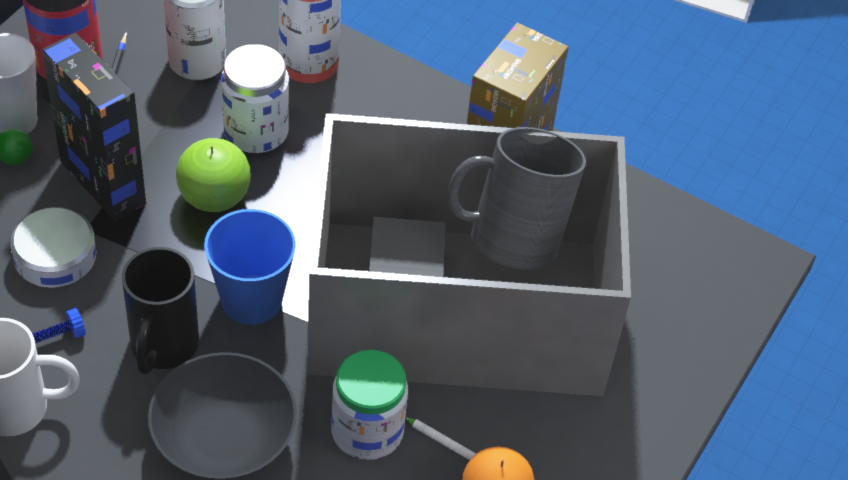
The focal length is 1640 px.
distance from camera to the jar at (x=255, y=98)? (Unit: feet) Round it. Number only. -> 6
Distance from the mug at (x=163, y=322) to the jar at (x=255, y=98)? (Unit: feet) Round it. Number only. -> 1
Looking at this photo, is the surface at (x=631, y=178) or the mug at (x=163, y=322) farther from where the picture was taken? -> surface at (x=631, y=178)
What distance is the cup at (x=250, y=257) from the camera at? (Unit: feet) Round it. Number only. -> 6
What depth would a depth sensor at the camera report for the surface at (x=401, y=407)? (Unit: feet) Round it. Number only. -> 5
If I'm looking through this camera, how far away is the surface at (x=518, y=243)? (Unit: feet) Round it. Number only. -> 5
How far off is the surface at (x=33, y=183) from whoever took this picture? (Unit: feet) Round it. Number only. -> 6
